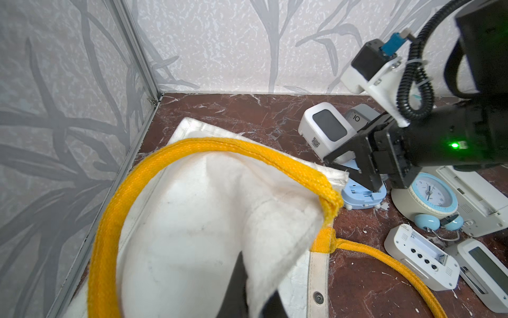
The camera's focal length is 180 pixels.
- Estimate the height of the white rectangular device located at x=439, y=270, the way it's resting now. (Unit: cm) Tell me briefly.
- It stands 3.2 cm high.
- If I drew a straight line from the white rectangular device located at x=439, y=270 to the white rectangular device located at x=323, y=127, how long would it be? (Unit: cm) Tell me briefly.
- Estimated: 27.2 cm.
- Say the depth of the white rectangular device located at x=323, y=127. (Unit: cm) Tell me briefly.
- 28.1 cm, roughly.
